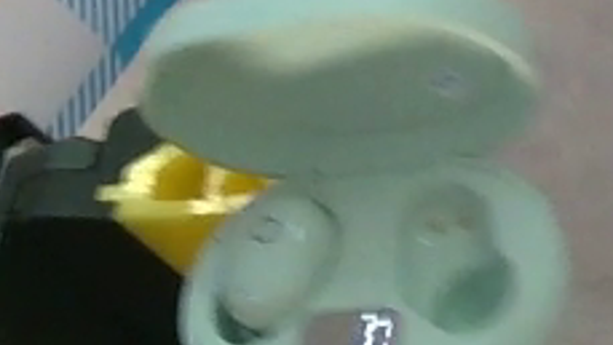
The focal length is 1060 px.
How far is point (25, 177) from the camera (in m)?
0.186
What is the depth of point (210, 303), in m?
0.158
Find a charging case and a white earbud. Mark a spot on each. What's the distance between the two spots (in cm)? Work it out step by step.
Charging case: at (365, 86), depth ≈ 14.6 cm
White earbud: at (282, 244), depth ≈ 15.7 cm
Gap in the image plane ≈ 2.6 cm
Depth gap = 15.7 - 14.6 = 1.1 cm
Total distance = sqrt(gap in the image plane^2 + depth gap^2) = sqrt(2.6^2 + 1.1^2) = 2.8 cm
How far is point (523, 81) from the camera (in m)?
0.142
